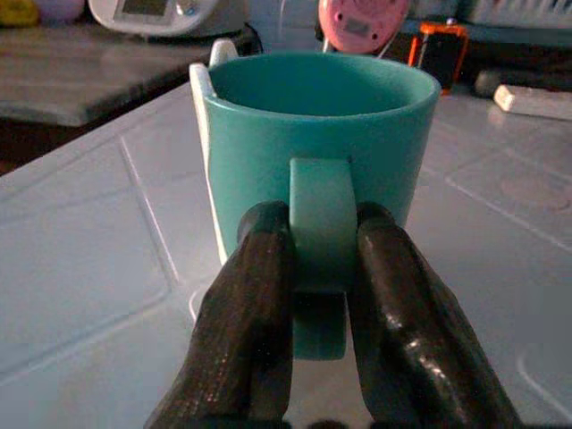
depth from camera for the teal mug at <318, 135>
The depth is 3.6 inches.
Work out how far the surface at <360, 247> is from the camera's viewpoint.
I'd say 2.9 inches.
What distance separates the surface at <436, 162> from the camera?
12.2 inches, roughly.
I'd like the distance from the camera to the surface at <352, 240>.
Roughly 3.0 inches.
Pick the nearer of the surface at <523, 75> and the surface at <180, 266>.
The surface at <180, 266> is closer.
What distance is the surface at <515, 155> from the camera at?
The depth is 13.3 inches.
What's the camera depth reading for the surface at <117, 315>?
5.9 inches.
